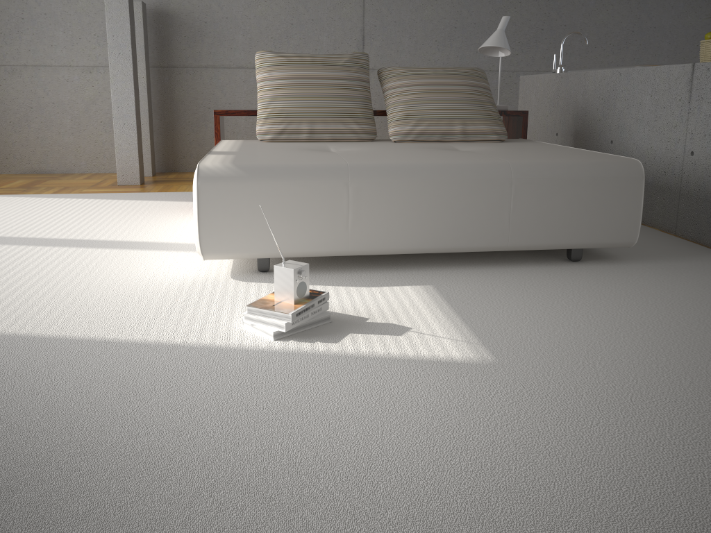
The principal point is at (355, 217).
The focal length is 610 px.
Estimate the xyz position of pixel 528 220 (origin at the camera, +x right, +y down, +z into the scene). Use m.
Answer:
(0.83, 0.01, 2.93)

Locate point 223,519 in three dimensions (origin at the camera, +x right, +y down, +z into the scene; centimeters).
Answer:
(-26, 60, 121)

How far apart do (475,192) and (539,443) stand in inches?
60.4

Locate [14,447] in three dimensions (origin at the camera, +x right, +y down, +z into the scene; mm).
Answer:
(-806, 546, 1453)

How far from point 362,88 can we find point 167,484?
10.4ft

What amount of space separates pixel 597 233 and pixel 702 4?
547 cm

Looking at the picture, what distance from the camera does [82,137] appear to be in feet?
20.8

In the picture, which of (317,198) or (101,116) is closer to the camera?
(317,198)

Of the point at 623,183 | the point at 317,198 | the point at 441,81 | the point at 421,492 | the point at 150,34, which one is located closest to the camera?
the point at 421,492

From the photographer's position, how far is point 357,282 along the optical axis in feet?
8.99

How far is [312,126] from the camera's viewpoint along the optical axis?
395 cm

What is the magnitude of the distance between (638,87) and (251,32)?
3.90 m

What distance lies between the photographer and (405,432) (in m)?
1.53

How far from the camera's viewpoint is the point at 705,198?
3.45m

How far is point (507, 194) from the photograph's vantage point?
2.89m

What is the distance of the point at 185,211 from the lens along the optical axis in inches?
172

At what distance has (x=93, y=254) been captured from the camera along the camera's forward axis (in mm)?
3199

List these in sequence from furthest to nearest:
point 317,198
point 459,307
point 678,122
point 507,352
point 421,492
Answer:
point 678,122 → point 317,198 → point 459,307 → point 507,352 → point 421,492

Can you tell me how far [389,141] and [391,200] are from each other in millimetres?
1300

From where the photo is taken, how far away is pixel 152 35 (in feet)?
20.5

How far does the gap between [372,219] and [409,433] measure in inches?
55.1

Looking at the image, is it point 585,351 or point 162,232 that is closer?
point 585,351

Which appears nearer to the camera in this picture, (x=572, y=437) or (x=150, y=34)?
(x=572, y=437)
